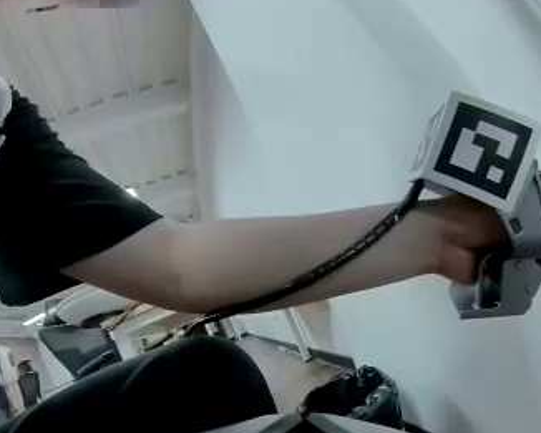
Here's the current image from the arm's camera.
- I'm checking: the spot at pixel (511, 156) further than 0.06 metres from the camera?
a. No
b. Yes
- b
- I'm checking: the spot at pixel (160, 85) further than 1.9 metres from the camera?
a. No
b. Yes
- b
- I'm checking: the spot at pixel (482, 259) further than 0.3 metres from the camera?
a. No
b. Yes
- a
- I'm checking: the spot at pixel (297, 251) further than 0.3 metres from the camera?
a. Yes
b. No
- b
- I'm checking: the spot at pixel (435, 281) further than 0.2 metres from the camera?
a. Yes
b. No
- a
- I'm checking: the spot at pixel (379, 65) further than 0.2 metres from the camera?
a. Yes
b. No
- a
